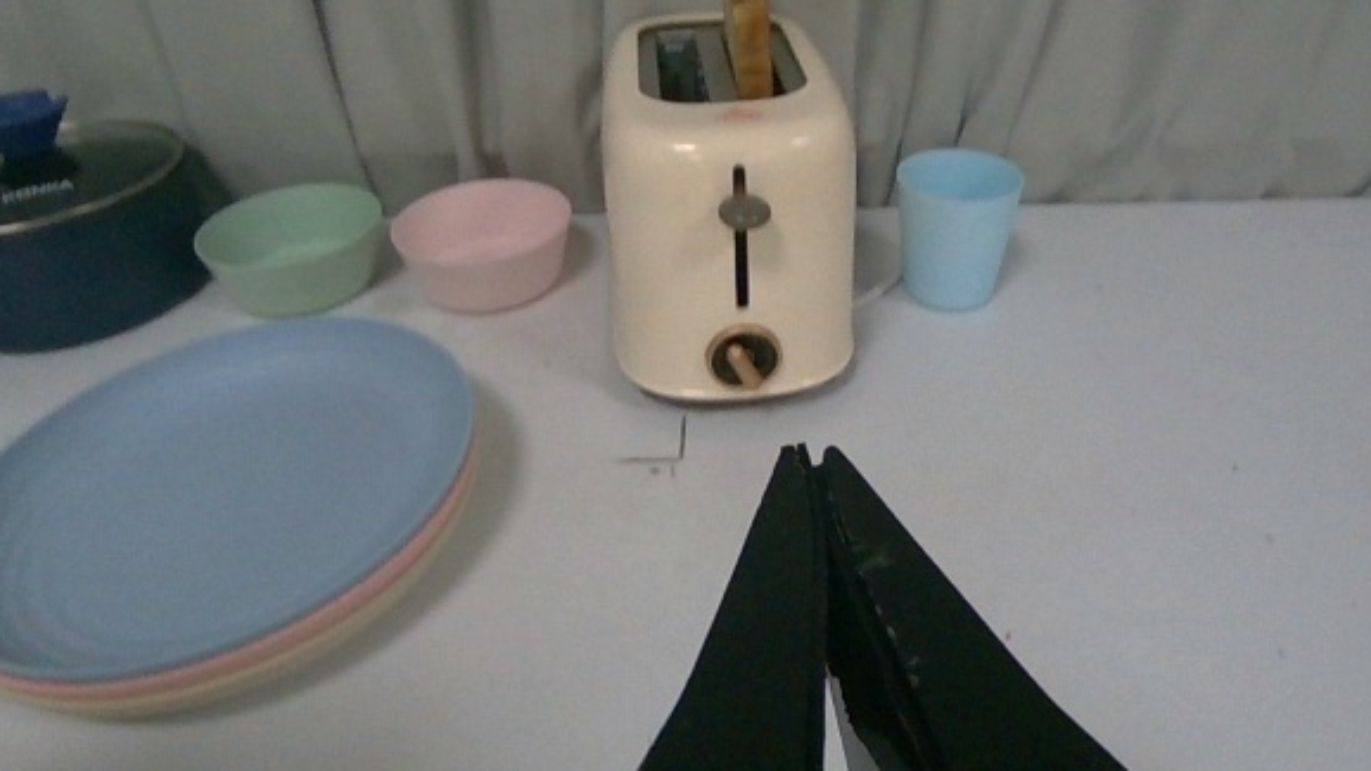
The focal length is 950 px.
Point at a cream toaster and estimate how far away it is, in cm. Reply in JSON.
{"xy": [729, 193], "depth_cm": 44.6}
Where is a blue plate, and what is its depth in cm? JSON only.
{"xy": [233, 480], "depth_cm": 47.5}
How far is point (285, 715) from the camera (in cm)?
36.3
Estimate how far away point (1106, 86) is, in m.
0.651
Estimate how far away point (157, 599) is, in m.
0.411
